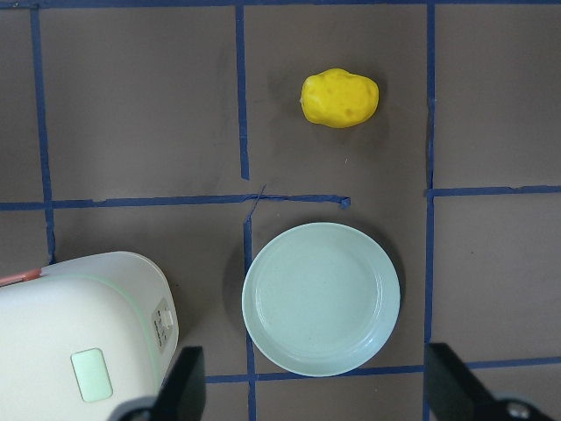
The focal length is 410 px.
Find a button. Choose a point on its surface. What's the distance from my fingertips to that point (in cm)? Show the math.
Where the fingertips would meet: pixel (313, 360), depth ≈ 16.0 cm
Button: pixel (92, 374), depth ≈ 33.9 cm
Forward = object depth − fingertip depth = 33.9 − 16.0 = 17.9 cm
Right of the fingertips ≈ -17.3 cm
Down from the fingertips ≈ 7.9 cm
Total distance = √(forward² + right² + down²) = √(17.9² + (-17.3)² + 7.9²) = 26.1 cm
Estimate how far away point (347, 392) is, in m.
0.546
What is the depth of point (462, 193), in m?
0.523
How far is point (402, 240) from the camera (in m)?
0.527
